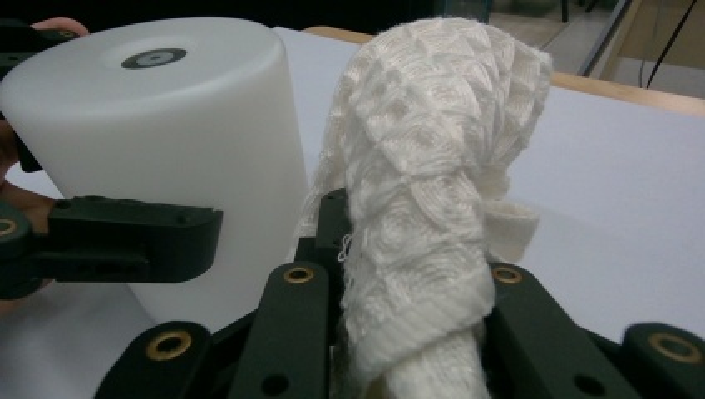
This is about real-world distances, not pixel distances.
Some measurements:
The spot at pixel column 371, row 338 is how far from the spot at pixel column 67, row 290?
21.0cm.
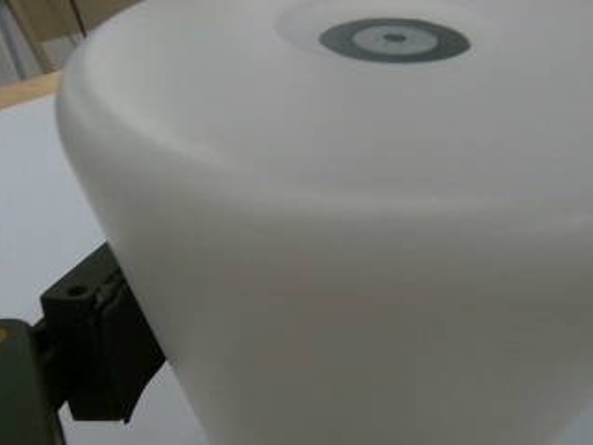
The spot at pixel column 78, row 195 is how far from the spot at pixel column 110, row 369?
17.7cm.
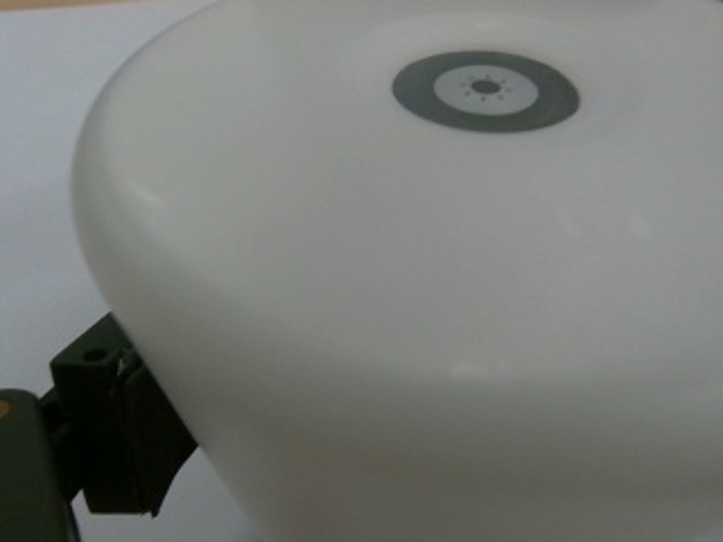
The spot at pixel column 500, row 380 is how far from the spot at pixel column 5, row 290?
19.4cm.
